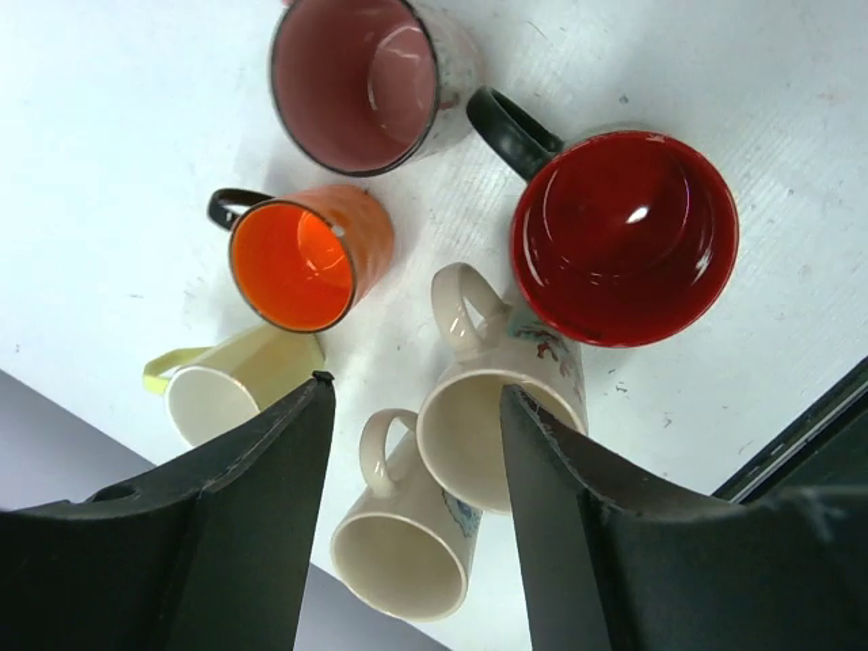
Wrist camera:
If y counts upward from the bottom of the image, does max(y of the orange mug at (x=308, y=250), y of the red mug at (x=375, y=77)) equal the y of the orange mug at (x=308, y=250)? no
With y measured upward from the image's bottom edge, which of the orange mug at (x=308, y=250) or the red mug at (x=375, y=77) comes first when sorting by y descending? the red mug
